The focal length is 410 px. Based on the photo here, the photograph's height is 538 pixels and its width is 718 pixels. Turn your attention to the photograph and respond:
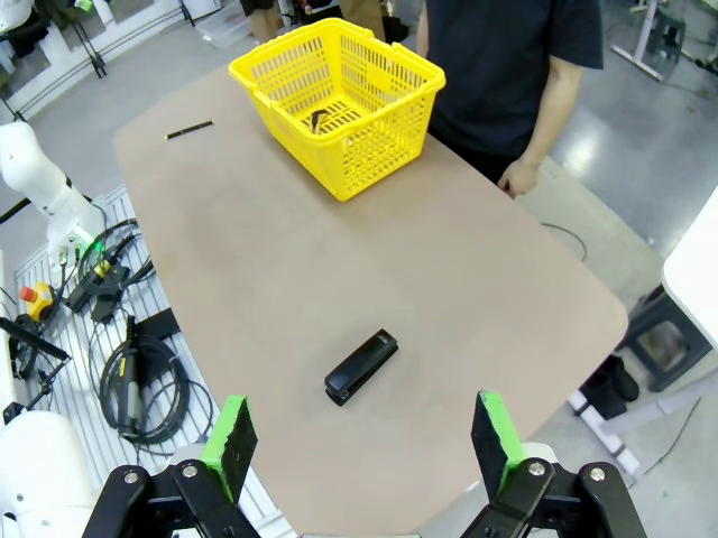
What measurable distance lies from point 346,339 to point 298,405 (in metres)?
0.119

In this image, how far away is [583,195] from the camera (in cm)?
176.8

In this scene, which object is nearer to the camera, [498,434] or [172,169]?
[498,434]

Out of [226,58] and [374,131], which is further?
[226,58]

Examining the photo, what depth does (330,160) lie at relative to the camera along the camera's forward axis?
60.3 centimetres

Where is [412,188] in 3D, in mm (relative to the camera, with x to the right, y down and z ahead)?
(96, -163, 721)

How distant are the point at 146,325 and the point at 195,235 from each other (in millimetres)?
250

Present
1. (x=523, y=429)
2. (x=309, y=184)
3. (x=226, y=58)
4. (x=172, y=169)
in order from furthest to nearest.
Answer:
(x=226, y=58) → (x=172, y=169) → (x=309, y=184) → (x=523, y=429)

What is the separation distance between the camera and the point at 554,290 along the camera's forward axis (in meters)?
0.592

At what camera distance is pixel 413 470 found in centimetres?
49.5

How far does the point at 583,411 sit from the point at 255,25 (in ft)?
8.663

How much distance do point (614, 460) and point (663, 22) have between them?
3.327 metres

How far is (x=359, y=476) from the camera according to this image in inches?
19.63

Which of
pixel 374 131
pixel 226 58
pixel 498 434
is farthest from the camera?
pixel 226 58

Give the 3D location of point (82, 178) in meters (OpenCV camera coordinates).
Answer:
(-1.883, -0.684, 2.278)

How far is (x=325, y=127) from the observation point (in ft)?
2.695

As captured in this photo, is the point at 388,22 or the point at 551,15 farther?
the point at 388,22

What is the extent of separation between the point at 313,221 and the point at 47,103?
4.321 m

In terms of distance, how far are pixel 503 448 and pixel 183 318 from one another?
2.117ft

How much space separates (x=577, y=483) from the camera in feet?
0.262

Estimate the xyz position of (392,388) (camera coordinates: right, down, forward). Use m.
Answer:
(0.046, 0.152, 0.553)

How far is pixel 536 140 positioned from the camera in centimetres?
79.6

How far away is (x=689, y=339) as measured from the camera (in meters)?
1.082
